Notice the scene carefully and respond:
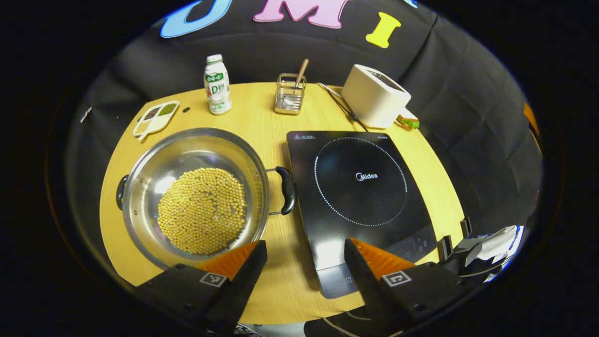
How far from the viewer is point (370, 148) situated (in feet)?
1.027

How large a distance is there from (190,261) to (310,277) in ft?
0.628

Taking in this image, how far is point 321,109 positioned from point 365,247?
456mm

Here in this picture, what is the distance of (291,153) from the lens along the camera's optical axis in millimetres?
273

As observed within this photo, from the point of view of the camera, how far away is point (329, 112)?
46.7 cm

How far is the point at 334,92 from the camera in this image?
54.0 centimetres

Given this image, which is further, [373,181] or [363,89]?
[363,89]

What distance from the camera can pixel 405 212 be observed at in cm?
23.8

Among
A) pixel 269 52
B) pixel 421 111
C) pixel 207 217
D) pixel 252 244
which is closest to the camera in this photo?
pixel 252 244

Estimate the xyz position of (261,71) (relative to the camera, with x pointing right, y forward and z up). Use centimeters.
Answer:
(-15.3, 50.5, 43.7)

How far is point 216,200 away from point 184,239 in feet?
0.341

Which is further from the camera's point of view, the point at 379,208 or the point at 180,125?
the point at 180,125

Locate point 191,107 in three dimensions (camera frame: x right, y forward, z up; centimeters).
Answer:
(-35.8, 39.8, 22.8)

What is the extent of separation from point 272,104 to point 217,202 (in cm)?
35.5

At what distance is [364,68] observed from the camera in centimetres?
40.0

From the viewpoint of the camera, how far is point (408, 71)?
475mm

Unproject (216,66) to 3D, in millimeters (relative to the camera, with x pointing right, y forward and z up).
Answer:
(-199, 264, 276)

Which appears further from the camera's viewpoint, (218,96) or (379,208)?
(218,96)

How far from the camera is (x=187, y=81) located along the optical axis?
1.380ft

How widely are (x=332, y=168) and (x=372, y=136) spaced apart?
0.157 m

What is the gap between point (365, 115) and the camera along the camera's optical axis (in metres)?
0.420

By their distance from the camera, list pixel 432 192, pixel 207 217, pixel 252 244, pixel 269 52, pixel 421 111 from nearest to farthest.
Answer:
pixel 252 244 → pixel 207 217 → pixel 432 192 → pixel 269 52 → pixel 421 111

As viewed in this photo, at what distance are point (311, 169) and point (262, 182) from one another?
85 millimetres
